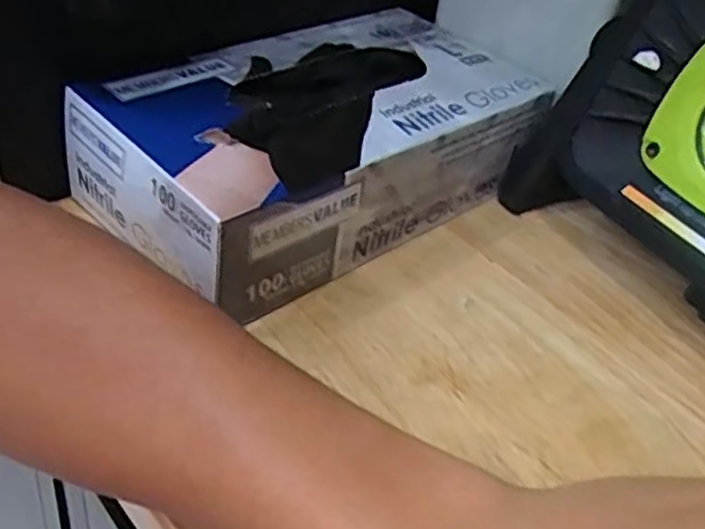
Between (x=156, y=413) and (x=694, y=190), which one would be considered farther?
(x=694, y=190)

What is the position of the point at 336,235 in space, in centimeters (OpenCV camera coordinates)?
(-0.7, -1.3, 33.1)

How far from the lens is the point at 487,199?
0.41 meters

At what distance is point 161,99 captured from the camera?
34.5 centimetres

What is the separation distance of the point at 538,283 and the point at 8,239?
0.24 meters

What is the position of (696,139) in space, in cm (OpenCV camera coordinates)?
(15.2, -5.6, 33.0)

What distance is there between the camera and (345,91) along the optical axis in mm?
358

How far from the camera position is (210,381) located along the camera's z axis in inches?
8.65

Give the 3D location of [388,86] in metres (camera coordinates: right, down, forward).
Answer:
(0.018, -0.088, 0.363)

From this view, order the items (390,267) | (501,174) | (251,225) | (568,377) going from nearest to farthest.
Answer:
(251,225) < (568,377) < (390,267) < (501,174)

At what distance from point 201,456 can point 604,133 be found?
0.820ft

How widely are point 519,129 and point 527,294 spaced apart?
9.3 cm

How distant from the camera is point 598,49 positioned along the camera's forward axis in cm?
37.2

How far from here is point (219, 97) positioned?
341mm

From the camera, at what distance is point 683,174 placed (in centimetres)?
32.8

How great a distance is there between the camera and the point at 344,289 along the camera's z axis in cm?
34.8

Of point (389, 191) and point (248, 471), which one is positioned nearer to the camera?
point (248, 471)

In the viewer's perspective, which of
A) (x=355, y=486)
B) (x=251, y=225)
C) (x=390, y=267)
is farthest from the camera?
(x=390, y=267)

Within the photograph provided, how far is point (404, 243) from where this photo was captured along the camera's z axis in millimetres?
379

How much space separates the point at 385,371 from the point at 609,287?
13.3 centimetres

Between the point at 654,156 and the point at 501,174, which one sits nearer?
the point at 654,156

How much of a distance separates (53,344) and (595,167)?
0.845ft

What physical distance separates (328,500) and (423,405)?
102 millimetres
